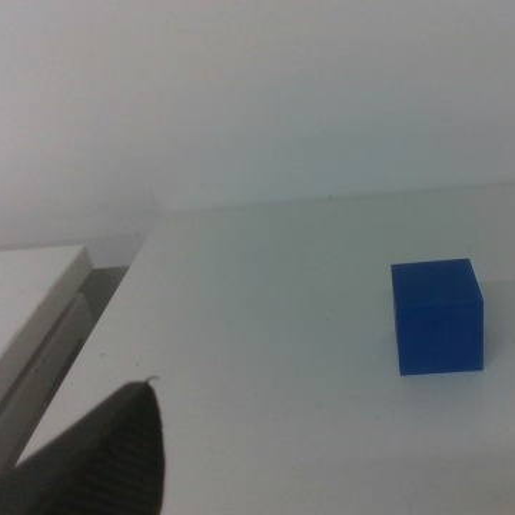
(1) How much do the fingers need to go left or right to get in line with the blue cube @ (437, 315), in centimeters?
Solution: right 5.3cm
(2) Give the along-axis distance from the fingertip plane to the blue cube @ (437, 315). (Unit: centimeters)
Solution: approximately 23.4cm
